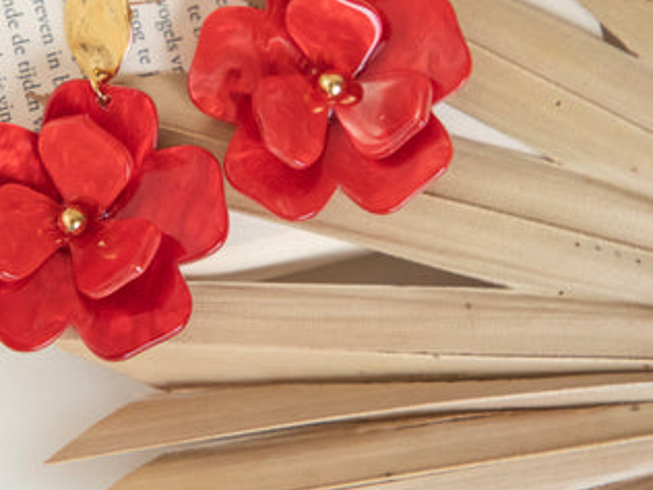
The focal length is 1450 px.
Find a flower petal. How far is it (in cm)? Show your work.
Location: (389, 170)
Edge pixels: (333, 176), (451, 156)
Span in the image = √((451 − 333)² + (176 − 156)²) = 120 px
Real span ≈ 1.9 cm
Depth = focal length × real span ÷ span in the image = 1450 × 1.9 ÷ 120 = 23.0 cm
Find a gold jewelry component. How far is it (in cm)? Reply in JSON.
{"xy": [98, 23], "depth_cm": 24.4}
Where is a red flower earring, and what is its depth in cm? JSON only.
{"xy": [85, 203], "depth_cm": 23.9}
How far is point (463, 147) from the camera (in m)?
0.248
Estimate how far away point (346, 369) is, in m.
0.253
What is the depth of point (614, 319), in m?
0.252
